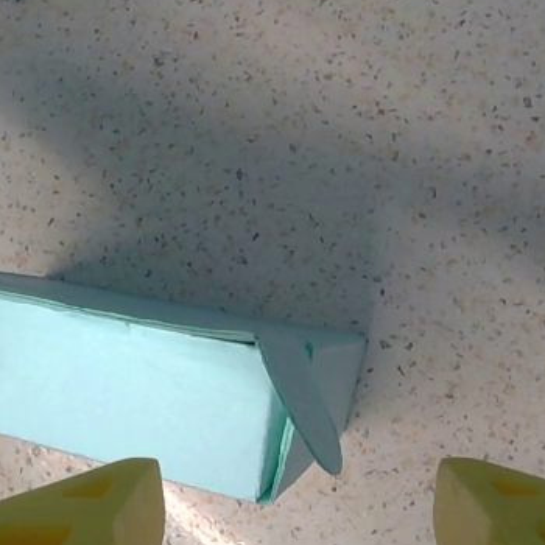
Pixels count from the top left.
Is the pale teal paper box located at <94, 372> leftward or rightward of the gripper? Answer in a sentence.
For alignment with the pale teal paper box located at <94, 372>, the direction of travel is left.
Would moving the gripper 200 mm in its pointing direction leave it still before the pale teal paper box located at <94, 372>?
no
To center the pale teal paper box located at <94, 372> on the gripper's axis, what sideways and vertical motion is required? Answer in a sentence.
The in-plane displacement from the gripper axis to the pale teal paper box located at <94, 372> amounts to 54 mm left and 26 mm down.
